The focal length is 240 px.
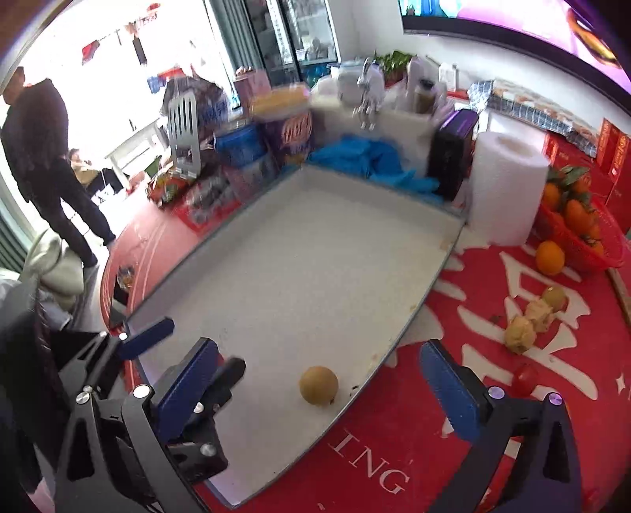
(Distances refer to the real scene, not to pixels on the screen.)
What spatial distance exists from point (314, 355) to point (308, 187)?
21.7 centimetres

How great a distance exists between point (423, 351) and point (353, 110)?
26.7 cm

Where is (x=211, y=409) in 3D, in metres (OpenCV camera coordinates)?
(-0.058, 0.075, 0.107)

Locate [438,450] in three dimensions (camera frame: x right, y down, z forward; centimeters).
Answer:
(8.1, 12.1, 11.5)

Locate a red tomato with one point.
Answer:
(524,379)

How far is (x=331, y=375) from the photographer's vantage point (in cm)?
14.6

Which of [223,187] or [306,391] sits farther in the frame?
[223,187]

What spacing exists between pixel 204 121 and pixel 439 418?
0.527 metres

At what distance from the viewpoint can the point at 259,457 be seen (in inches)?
5.20

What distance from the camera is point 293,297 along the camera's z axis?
0.212m

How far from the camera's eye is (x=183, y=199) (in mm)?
356

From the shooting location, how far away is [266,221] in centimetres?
28.4

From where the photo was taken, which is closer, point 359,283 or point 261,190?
point 359,283

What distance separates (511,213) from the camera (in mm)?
173

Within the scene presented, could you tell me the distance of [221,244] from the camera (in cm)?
25.2

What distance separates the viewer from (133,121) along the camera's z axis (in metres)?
1.631

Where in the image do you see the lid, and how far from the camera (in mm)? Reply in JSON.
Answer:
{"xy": [315, 252], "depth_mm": 239}

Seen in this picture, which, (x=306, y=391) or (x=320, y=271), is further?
(x=320, y=271)

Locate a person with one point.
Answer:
[47, 157]

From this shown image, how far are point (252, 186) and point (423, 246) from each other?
0.217 metres
